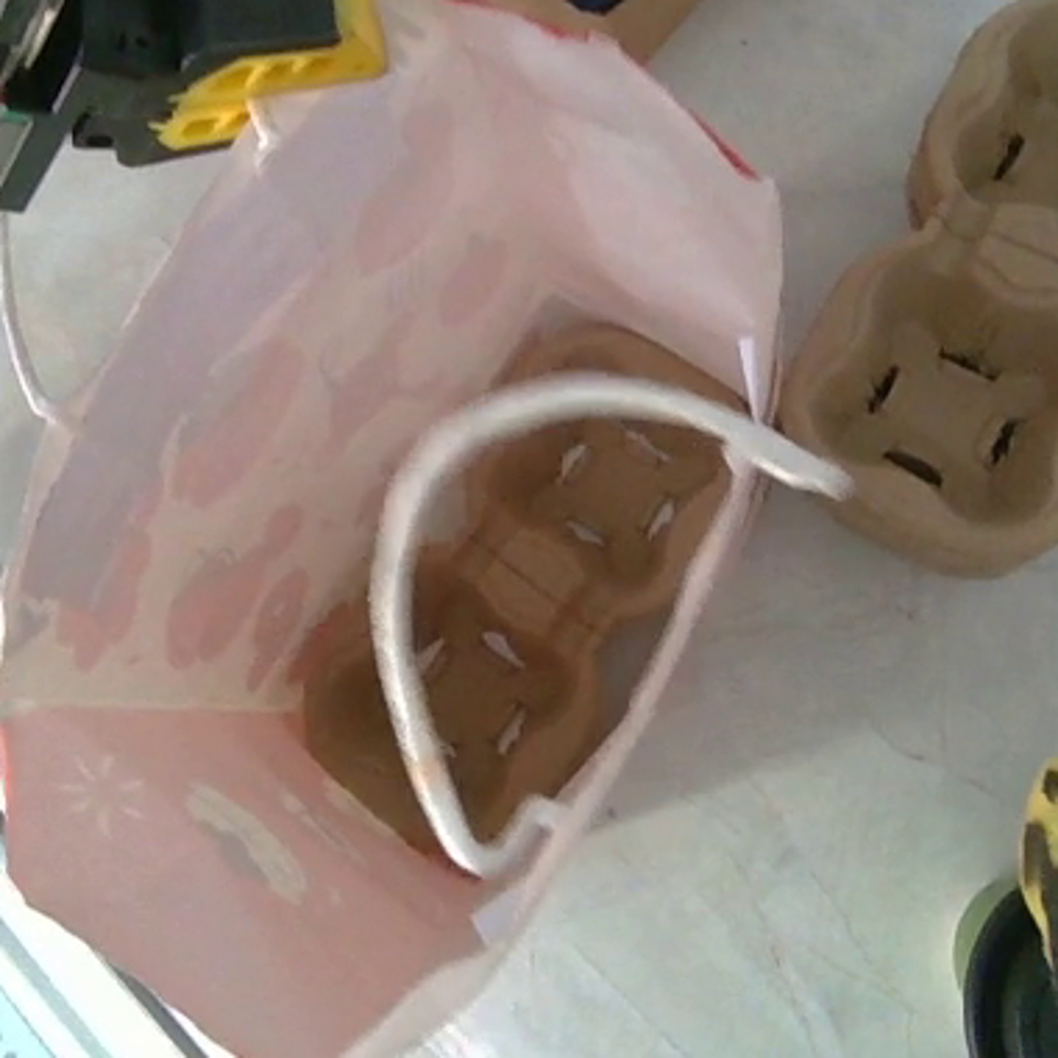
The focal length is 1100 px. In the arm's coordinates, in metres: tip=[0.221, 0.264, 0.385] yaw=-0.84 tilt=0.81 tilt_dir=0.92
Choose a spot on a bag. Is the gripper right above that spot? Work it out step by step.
Bag: at (279, 430)
Spot straight below the gripper: (663, 791)
Error right in the image ≈ -0.098 m
Error up in the image ≈ 0.104 m
Image right, in the arm's axes = (cos(yaw), sin(yaw)) = (cos(-0.84), sin(-0.84)) = (0.667, -0.745)
Image up, in the arm's axes = (-sin(yaw), cos(yaw)) = (0.745, 0.667)
Move = error right × image right + error up × image up = -0.098 × (0.667, -0.745) + 0.104 × (0.745, 0.667) = (0.012, 0.142) m
Goal = tip + move = (0.221, 0.264) + (0.012, 0.142) = (0.233, 0.406) m
Length of the move = √(0.012² + 0.142²) = 0.143 m
Lined up (within 0.02 m)? 0.143 ≥ 0.02, so no
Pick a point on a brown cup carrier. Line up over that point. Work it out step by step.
Brown cup carrier: at (544, 569)
Spot straight below the gripper: (663, 791)
Error right in the image ≈ -0.039 m
Error up in the image ≈ 0.085 m
Image right, in the arm's axes = (cos(yaw), sin(yaw)) = (cos(-0.84), sin(-0.84)) = (0.667, -0.745)
Image up, in the arm's axes = (-sin(yaw), cos(yaw)) = (0.745, 0.667)
Move = error right × image right + error up × image up = -0.039 × (0.667, -0.745) + 0.085 × (0.745, 0.667) = (0.037, 0.086) m
Goal = tip + move = (0.221, 0.264) + (0.037, 0.086) = (0.258, 0.350) m
Length of the move = √(0.037² + 0.086²) = 0.094 m
Lined up before the move (within 0.02 m)? 0.094 ≥ 0.02, so no
